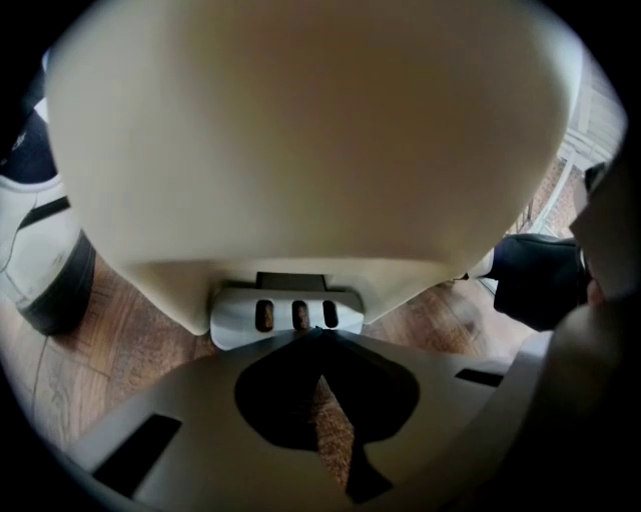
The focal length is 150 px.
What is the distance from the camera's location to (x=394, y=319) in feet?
0.589

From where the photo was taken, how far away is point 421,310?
0.670 ft

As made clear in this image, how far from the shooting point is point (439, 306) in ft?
0.732

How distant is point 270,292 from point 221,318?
0.133ft

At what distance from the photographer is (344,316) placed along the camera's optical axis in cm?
11.7

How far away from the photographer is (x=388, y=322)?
17.4 cm

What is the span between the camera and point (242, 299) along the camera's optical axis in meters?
0.098

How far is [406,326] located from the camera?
0.176m

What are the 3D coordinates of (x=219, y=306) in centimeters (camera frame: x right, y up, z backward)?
(-7.0, -3.6, -9.1)

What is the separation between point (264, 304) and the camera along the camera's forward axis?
11.2cm

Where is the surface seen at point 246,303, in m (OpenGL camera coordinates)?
(-0.051, -0.033, -0.096)

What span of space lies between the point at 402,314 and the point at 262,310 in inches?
7.15

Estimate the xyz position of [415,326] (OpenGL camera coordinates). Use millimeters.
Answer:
(132, -99, -180)

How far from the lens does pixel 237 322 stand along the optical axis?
0.091 m
